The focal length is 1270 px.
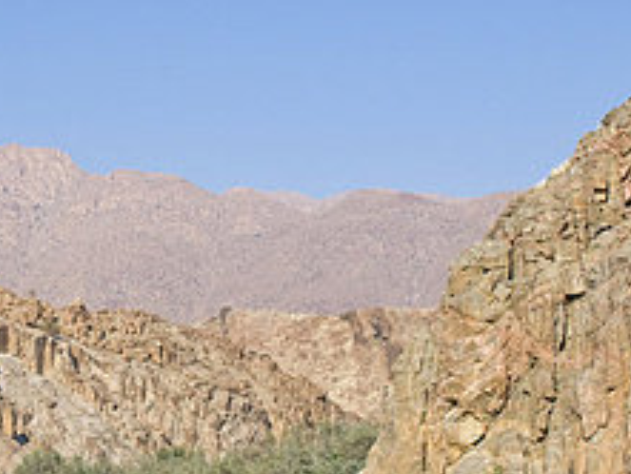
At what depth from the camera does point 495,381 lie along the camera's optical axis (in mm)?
45477

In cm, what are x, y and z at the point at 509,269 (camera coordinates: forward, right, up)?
(4843, 700, -125)

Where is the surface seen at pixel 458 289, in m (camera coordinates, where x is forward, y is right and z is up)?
(49.05, 5.24, -2.02)

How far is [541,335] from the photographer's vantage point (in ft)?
148

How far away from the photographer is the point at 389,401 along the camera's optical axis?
4815 cm

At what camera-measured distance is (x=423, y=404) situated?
153ft

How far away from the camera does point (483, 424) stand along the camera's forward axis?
4557cm

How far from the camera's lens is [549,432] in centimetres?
4311

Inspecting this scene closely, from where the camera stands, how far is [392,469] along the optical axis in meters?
46.6

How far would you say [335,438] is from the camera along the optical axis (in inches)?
2393

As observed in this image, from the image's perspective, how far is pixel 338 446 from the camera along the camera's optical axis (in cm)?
5947
